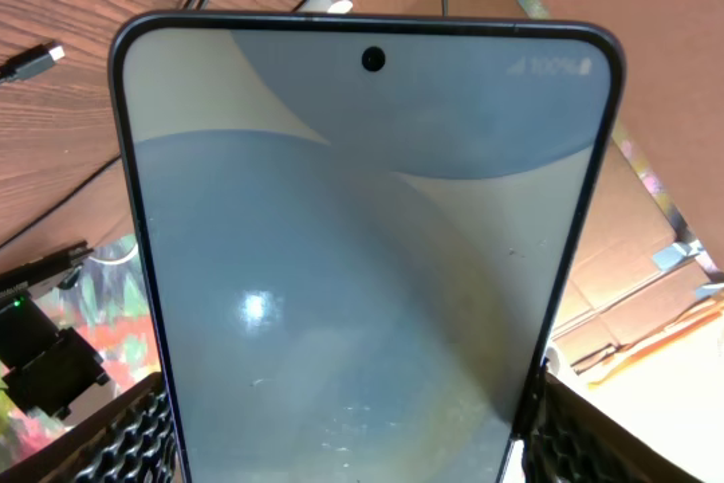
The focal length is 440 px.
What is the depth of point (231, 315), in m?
0.082
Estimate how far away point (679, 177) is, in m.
0.709
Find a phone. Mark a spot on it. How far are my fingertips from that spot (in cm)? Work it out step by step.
Where the fingertips would meet: at (327, 396), depth ~ 9.5 cm
Phone: at (362, 153), depth ~ 6.9 cm
Forward = object depth - fingertip depth = 6.9 - 9.5 = -2.6 cm
Right of the fingertips ~ 0.6 cm
Down from the fingertips ~ -4.8 cm
Total distance = sqrt(forward**2 + right**2 + down**2) = sqrt((-2.6)**2 + 0.6**2 + (-4.8)**2) = 5.5 cm
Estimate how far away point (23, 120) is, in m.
0.276
